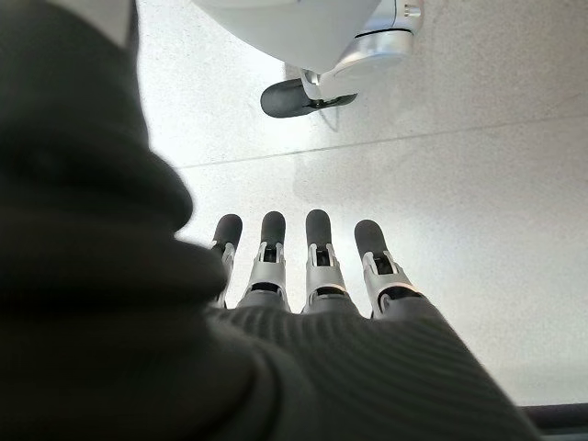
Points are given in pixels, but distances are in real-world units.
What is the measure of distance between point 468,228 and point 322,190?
1.009 feet

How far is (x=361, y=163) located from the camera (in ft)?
1.776

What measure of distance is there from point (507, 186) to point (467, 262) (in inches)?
6.80

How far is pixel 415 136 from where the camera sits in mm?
510

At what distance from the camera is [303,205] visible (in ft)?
1.939

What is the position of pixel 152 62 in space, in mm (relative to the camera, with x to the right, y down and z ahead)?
(-230, -313, 531)

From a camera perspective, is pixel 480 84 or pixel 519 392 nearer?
pixel 480 84

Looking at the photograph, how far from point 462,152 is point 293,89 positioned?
33.5cm

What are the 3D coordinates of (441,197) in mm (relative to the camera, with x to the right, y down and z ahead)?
(339, -52, 544)

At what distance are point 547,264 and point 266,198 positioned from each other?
60.7 centimetres

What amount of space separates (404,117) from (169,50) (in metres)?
0.458

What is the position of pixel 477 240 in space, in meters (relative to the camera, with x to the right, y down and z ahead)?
(0.428, 0.035, 0.567)

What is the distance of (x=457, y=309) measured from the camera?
636 millimetres

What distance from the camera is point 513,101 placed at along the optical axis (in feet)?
1.531

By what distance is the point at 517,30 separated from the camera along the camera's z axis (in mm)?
430

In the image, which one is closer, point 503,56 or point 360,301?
point 503,56

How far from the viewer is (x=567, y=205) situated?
51.8cm

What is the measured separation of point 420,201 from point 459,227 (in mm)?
101

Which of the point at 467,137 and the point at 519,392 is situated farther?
the point at 519,392

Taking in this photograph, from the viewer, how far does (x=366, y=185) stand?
0.556 metres

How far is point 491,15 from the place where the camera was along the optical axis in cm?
42.7
